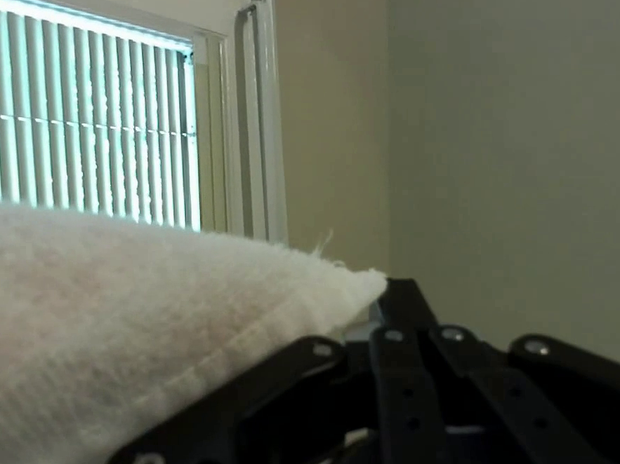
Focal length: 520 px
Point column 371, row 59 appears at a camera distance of 1026 millimetres.
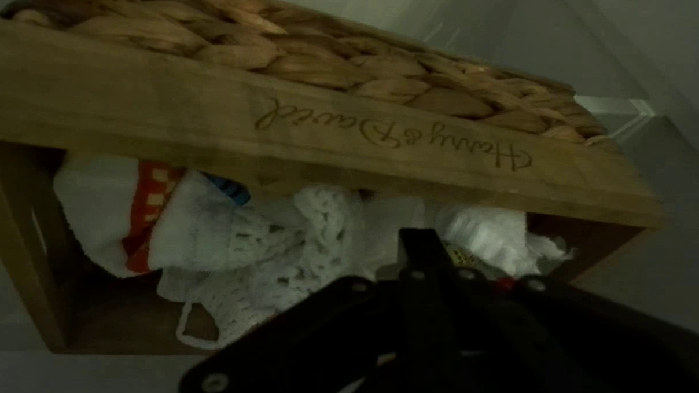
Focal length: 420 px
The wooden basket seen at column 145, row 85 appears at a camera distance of 142 millimetres.
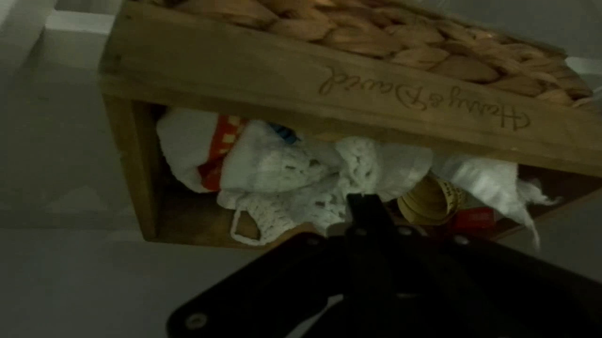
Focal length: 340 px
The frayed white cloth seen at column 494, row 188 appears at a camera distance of 190 millimetres.
